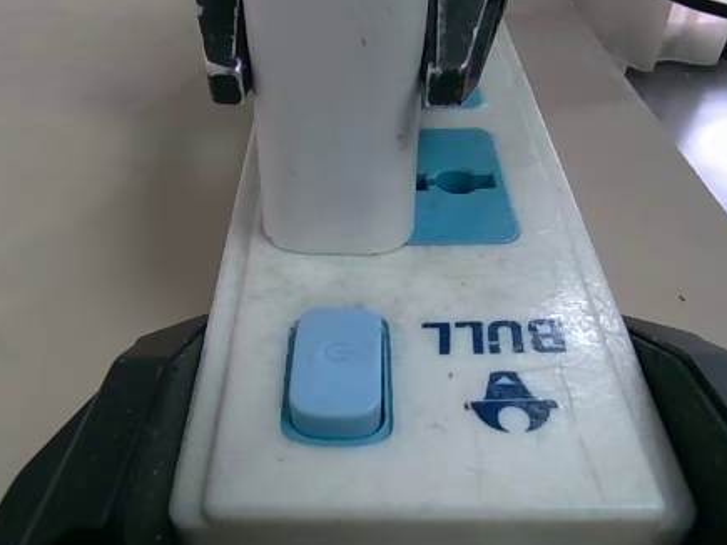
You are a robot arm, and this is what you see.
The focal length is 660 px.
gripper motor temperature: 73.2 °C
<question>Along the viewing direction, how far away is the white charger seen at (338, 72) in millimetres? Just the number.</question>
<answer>75</answer>
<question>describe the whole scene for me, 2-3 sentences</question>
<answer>A white power strip with blue socket areas and a light blue switch lies on a plain beige-grey surface, with its BULL logo upside down in the view. A white plug-in block stands on it, with dark gripper tips on either side. More dark gripper parts show at the lower left and right edges.</answer>
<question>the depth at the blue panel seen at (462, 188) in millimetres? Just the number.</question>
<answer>116</answer>
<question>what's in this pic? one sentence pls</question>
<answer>A close-up of a white and blue power strip with a white plug-in block on it and dark gripper parts around it.</answer>
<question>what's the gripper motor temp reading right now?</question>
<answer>The gripper motor temperature reads 73.2 °C.</answer>
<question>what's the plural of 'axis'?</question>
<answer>The plural of 'axis' is 'axes'.</answer>
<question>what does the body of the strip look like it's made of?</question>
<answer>It looks like hard white plastic.</answer>
